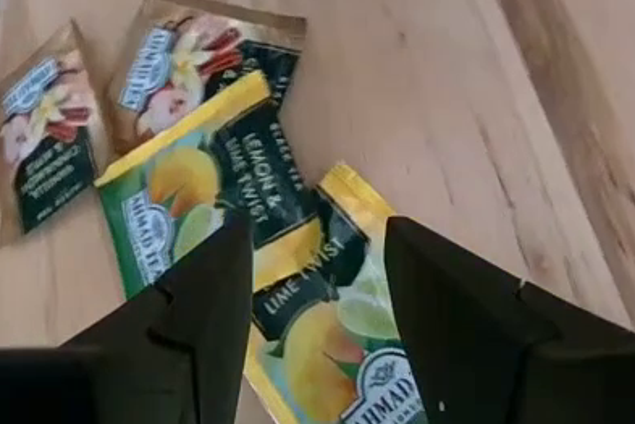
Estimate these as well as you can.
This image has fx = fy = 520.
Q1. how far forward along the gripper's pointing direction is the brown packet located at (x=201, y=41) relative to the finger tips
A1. About 97 millimeters

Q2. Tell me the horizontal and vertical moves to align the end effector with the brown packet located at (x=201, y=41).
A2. Left by 39 millimeters, up by 24 millimeters

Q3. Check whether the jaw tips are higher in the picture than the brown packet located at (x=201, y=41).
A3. No

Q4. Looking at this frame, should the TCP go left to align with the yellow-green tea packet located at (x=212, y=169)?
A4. Yes

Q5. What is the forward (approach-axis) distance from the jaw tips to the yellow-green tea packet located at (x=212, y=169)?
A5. About 63 millimeters

